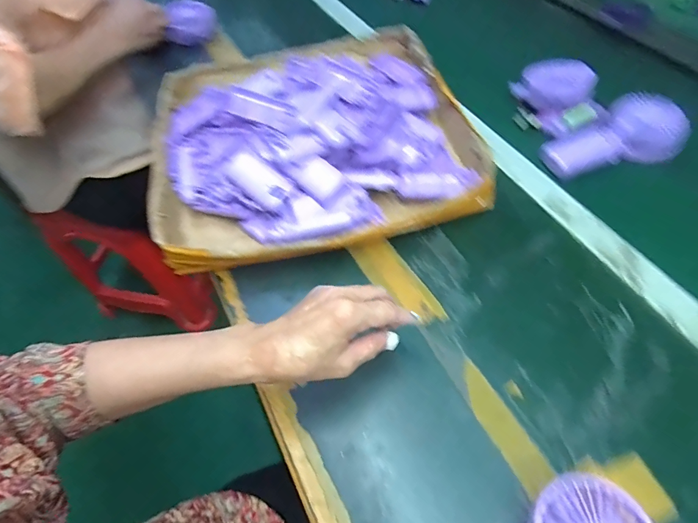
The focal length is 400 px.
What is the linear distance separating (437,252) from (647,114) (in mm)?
349

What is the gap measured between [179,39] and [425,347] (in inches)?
30.72

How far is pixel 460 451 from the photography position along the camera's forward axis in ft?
1.156

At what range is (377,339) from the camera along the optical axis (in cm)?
34.2

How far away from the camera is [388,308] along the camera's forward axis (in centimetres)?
32.7

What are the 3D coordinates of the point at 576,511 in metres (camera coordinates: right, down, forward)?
(0.169, 0.185, 0.299)

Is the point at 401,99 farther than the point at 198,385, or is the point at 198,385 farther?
the point at 401,99

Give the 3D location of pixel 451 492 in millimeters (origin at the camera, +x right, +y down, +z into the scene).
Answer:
(85, 193, 338)

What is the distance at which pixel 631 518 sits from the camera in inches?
11.55

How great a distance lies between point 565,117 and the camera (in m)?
0.595

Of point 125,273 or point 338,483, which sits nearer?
point 338,483

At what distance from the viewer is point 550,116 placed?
601mm

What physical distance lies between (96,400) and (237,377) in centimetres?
10.5

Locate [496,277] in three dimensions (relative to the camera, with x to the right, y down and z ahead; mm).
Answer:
(168, 18, 460)

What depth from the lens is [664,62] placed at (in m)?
0.860

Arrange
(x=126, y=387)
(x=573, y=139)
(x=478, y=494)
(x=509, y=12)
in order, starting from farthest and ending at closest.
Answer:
(x=509, y=12), (x=573, y=139), (x=478, y=494), (x=126, y=387)

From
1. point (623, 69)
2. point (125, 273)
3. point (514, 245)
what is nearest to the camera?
point (514, 245)

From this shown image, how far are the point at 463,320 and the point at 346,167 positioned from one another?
0.239m

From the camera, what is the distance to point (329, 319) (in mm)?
306

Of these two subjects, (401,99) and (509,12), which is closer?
(401,99)

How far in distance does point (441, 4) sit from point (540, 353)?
103.7 cm

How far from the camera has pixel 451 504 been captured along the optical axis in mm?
334

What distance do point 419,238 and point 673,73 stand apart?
0.813m
